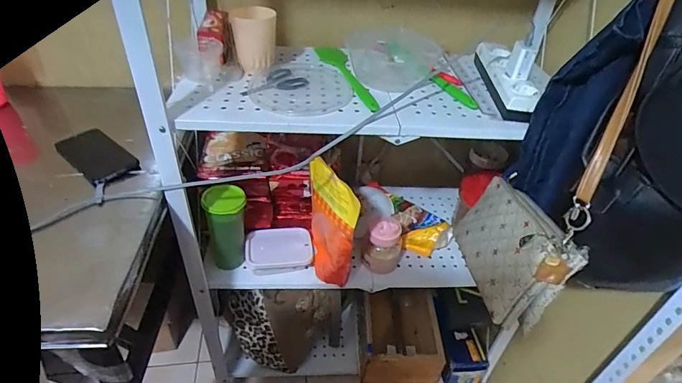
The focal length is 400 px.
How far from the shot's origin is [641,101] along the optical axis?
460 mm

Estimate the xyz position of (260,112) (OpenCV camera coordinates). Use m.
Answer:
(-0.120, -0.119, 0.606)

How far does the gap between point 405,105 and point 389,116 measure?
0.126 ft

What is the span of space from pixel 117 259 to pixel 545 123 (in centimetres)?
62.6

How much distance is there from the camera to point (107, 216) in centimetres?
58.0

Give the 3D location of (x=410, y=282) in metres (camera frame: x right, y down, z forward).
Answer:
(0.146, 0.192, 0.853)

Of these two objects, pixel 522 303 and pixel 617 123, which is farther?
pixel 522 303

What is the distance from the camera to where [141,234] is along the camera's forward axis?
0.549 metres

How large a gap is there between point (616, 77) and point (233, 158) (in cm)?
65.6

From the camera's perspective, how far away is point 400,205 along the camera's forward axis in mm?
954

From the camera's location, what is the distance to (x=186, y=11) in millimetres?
787

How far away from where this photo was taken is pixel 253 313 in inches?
35.64

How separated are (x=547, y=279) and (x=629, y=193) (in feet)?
0.463

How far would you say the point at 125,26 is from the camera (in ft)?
1.511

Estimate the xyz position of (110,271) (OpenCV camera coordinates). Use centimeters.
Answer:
(-29.4, 10.2, 51.6)

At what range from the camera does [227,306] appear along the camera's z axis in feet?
3.066

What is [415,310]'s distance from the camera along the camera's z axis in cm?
116.7

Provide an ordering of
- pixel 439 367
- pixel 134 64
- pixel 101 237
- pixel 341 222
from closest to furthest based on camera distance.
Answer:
1. pixel 134 64
2. pixel 101 237
3. pixel 341 222
4. pixel 439 367

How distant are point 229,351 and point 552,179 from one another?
0.914 m

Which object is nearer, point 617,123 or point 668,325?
point 617,123

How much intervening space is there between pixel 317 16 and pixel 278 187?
1.204 ft

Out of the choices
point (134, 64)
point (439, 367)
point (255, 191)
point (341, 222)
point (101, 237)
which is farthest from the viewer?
point (439, 367)
